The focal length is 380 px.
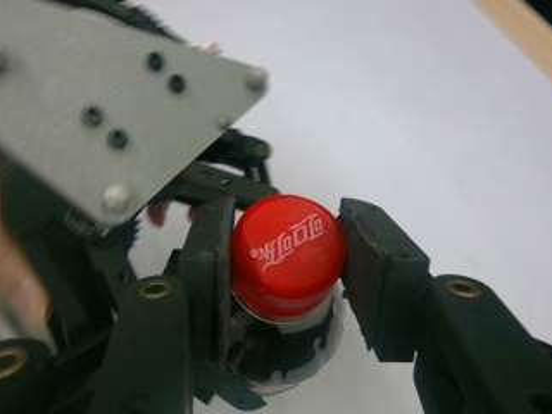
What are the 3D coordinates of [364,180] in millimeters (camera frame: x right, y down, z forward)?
(78, -24, 339)

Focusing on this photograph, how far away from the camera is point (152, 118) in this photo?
97 mm

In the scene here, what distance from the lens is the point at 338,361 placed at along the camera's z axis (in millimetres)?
266

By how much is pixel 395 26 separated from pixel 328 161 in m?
0.213

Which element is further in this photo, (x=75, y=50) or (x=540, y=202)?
(x=540, y=202)

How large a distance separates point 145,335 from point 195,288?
0.056 ft

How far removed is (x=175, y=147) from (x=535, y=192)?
363 mm

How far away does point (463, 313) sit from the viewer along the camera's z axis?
0.068 metres

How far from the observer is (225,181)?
0.522ft

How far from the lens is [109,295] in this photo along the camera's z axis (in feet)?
0.413

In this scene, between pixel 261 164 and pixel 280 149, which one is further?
pixel 280 149

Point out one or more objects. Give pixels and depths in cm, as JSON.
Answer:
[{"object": "red cap", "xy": [287, 250], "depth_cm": 9.3}]

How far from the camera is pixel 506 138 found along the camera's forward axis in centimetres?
37.8

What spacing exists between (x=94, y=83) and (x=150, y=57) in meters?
0.016

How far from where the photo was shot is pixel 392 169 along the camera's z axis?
0.347 meters

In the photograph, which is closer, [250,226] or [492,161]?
[250,226]

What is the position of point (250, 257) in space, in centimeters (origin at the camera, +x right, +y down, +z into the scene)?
(-0.6, 1.2, 9.1)

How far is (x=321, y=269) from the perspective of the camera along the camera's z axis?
0.301 ft
